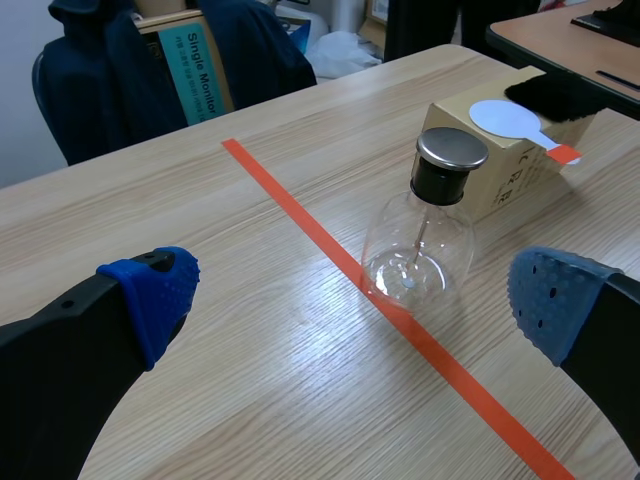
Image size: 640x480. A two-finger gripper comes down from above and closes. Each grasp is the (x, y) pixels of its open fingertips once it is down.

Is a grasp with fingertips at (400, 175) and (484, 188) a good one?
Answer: Yes

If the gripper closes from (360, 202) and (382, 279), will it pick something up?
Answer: No

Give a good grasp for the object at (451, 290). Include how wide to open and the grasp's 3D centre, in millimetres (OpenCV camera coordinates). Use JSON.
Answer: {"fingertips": [[386, 167], [496, 202]], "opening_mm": 83, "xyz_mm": [86, -47, 289]}

